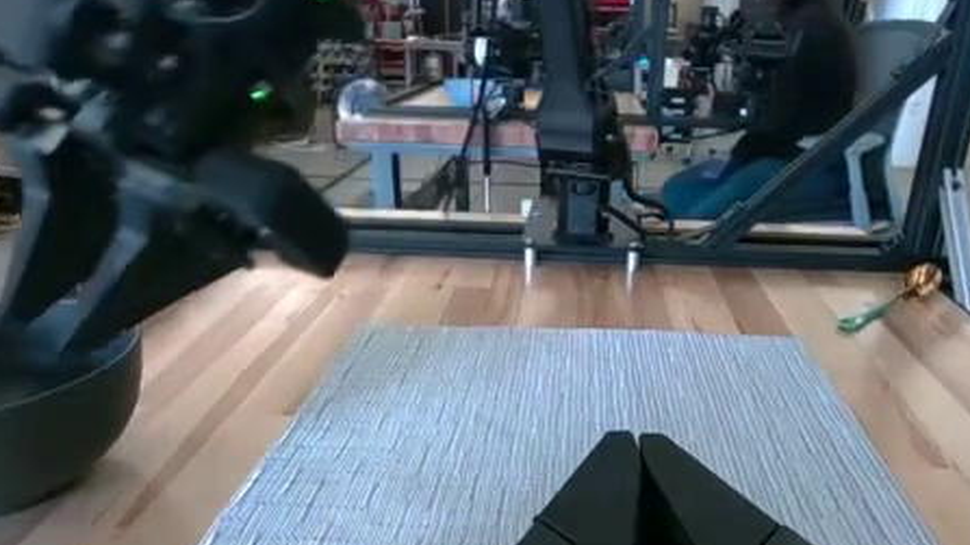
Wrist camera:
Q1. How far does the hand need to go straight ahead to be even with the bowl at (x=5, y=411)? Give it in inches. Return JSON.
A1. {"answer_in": 7.3}

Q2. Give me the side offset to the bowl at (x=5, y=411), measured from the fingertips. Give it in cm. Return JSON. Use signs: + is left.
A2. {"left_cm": 26.9}

